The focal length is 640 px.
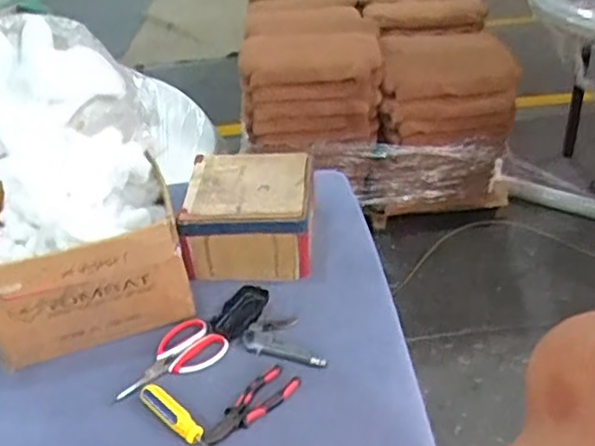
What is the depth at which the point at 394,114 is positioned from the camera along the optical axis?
2.145m

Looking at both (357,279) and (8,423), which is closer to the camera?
(8,423)

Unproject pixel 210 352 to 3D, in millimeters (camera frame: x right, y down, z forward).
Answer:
(-131, 197, 964)

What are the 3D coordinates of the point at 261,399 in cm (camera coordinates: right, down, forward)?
(-4.9, 24.4, 87.8)

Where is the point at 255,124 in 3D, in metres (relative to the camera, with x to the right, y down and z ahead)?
(-0.143, -0.331, 2.189)

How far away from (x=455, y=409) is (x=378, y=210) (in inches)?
33.80

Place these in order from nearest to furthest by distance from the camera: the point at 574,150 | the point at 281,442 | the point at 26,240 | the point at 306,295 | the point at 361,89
1. the point at 281,442
2. the point at 26,240
3. the point at 306,295
4. the point at 361,89
5. the point at 574,150

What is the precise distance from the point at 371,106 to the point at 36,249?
1.387 m

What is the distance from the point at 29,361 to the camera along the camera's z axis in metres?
0.954

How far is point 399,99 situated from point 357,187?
0.433 metres

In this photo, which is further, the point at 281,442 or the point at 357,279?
the point at 357,279

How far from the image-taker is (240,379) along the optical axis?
2.991 feet

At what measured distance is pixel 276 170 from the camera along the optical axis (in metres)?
1.170

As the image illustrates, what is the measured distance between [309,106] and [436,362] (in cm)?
90.4

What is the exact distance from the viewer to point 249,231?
1062mm

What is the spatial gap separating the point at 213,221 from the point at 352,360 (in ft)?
1.052

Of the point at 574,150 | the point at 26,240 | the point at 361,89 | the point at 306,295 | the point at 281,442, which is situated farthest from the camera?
the point at 574,150

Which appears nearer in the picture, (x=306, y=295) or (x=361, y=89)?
(x=306, y=295)

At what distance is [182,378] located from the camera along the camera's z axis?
92.5cm

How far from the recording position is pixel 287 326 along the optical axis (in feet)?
3.271

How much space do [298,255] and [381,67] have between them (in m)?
1.218

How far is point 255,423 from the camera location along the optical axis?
846 mm

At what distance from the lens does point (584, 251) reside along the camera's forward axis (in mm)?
2191
